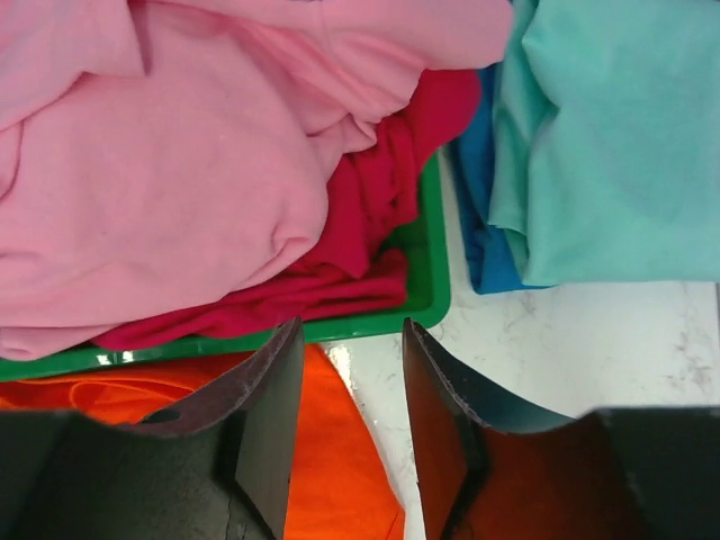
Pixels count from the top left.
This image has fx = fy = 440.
The arm's lateral step to align the jaws with the orange cloth seen at (341, 494) is 1 cm to the left.
